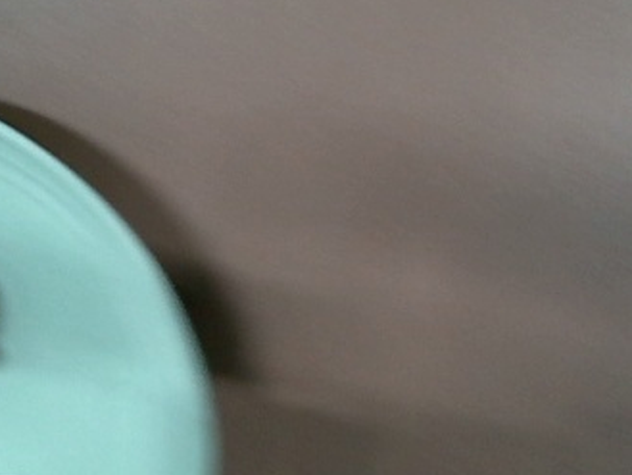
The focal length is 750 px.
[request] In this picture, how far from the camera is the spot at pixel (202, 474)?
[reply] The spot at pixel (202, 474) sits about 20.2 centimeters away.
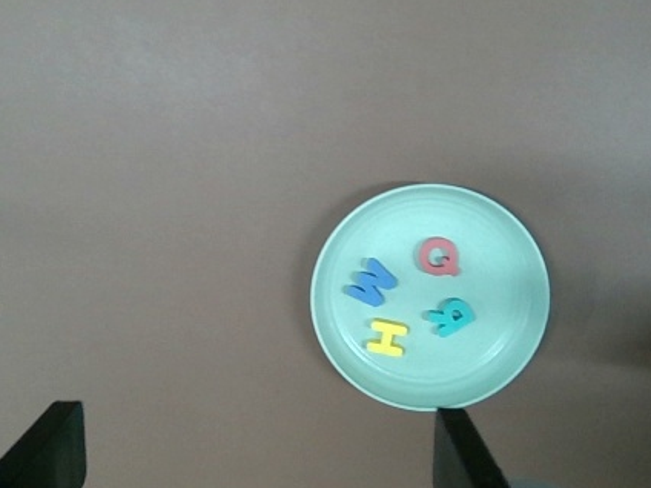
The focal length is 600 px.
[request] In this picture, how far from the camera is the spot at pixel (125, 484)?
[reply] The spot at pixel (125, 484) sits about 59.3 centimeters away.
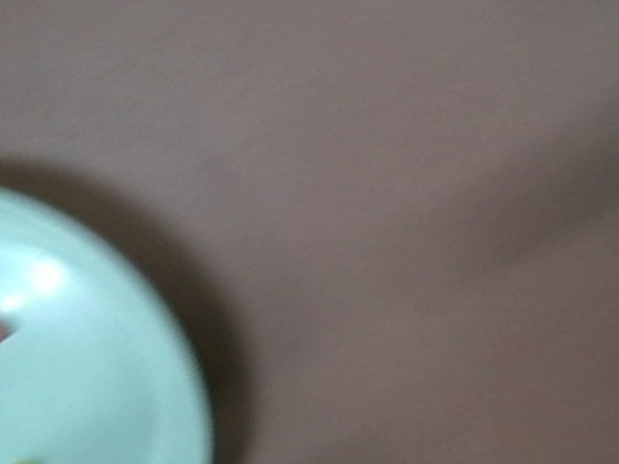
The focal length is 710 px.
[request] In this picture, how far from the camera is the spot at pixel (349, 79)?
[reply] The spot at pixel (349, 79) sits about 27.1 centimeters away.
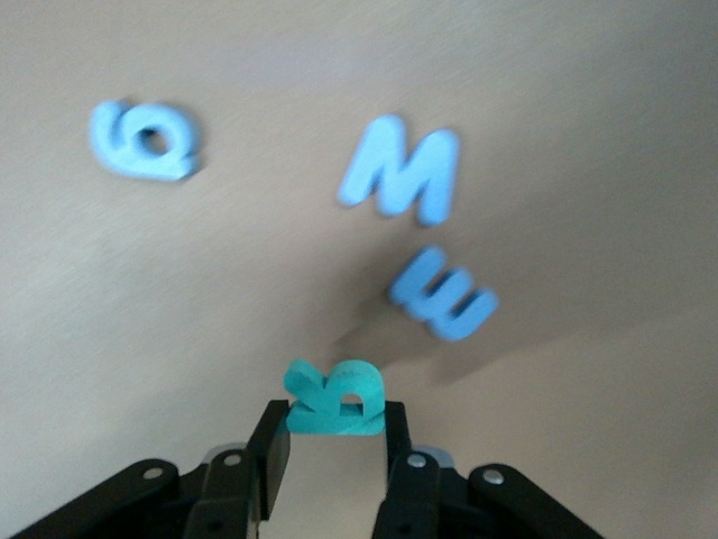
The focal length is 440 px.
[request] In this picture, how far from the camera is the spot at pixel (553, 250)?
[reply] The spot at pixel (553, 250) sits about 16.5 centimeters away.
